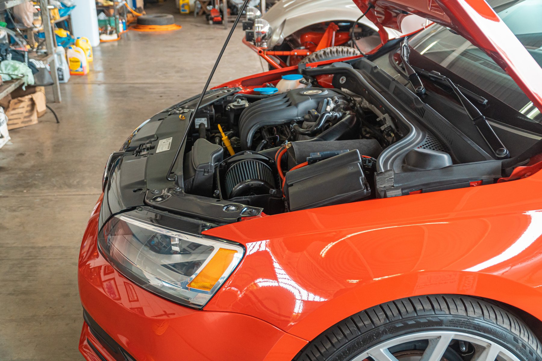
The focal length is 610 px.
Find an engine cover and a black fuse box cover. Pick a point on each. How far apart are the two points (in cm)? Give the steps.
Engine cover: pixel (279, 110), depth ≈ 292.7 cm
Black fuse box cover: pixel (327, 183), depth ≈ 223.9 cm
Offset in the image plane ≈ 38.0 cm
Depth offset = 292.7 − 223.9 = 68.8 cm
Distance = √(offset in the image plane² + depth offset²) = √(38.0² + 68.8²) = 78.6 cm
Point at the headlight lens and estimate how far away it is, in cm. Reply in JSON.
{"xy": [167, 257], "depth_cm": 214.0}
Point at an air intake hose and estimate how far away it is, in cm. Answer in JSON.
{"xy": [338, 129], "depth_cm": 276.7}
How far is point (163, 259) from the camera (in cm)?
214.5
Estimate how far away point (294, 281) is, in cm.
201.3
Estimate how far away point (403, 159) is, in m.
2.314
